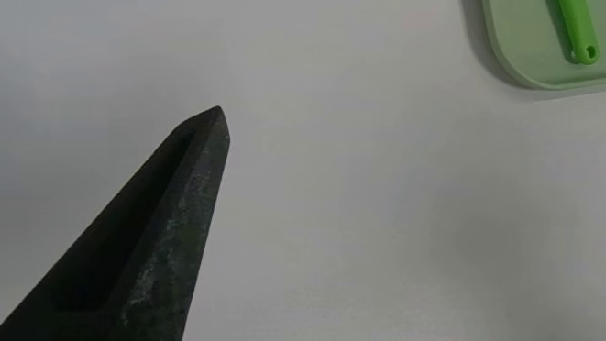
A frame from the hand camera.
Please tell me the depth of point <396, 165> as seen from the camera. In mm, please.
288 mm
Tell me whether point <603, 109> is closer to the camera than point <10, 98>. (Y/N)
N
the depth at point <358, 156> in mm?
285 mm
